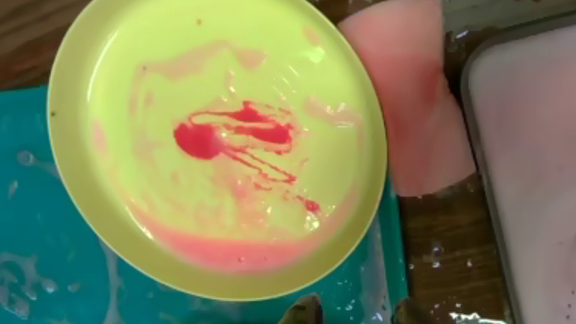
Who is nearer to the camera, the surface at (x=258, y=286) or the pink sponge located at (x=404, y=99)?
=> The pink sponge located at (x=404, y=99).
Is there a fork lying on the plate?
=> No, there is no fork on the plate.
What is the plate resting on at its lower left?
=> It is resting on a wet, flat teal surface that looks like a mat or tray.
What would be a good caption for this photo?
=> A messy plate smeared with red sauce sits on a wet surface, ready for a wash.
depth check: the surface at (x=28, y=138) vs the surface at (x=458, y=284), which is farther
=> The surface at (x=28, y=138).
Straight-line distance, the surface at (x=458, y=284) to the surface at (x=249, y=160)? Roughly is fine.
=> 142 millimetres.
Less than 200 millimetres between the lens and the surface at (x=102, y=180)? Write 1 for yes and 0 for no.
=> 0
